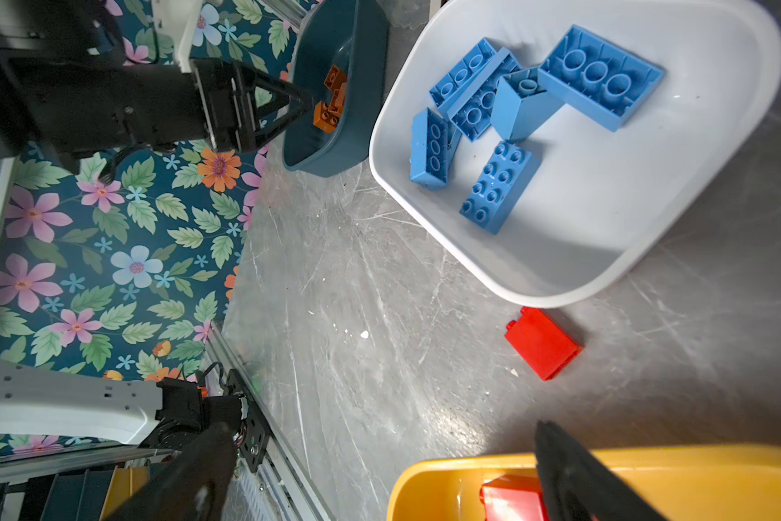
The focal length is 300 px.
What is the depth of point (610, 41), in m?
0.20
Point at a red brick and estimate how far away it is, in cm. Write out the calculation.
Position in the image: (541, 343)
Endpoints: (523, 358), (556, 324)
Apparent size = √((556 - 523)² + (358 - 324)²) = 47 px
Physical size ≈ 3.1 cm
Distance from the camera = focal length × physical size / apparent size = 300 × 3.1 / 47 = 19.8 cm
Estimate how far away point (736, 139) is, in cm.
12.4
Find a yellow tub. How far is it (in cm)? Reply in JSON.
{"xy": [681, 496], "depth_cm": 16.0}
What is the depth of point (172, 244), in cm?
70.4
